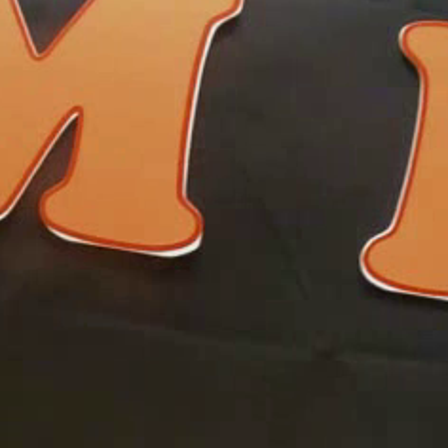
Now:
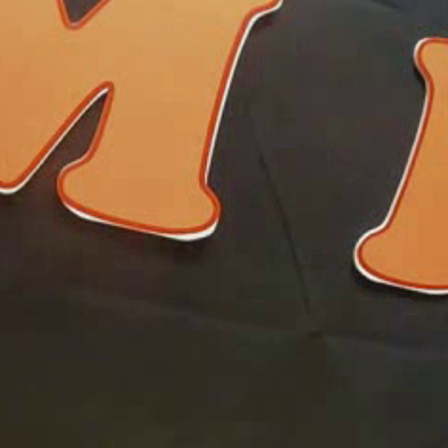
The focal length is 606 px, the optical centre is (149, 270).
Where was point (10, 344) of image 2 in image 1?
[12, 366]
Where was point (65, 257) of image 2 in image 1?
[59, 280]
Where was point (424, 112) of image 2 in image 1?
[421, 103]
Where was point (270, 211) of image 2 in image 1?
[259, 222]
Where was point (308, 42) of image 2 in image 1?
[280, 44]
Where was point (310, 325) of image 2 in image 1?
[319, 341]
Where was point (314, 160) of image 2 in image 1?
[301, 164]
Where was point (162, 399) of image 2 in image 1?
[168, 422]
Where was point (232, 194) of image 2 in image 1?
[214, 207]
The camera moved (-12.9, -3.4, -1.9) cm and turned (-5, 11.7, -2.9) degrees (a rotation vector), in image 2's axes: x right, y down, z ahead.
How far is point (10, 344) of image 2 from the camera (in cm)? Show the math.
In image 1: (12, 366)
Lens distortion: too large to triangulate
Depth ≈ 60.0 cm
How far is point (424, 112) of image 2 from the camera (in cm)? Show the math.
In image 1: (421, 103)
Lens distortion: too large to triangulate
Depth ≈ 58.7 cm
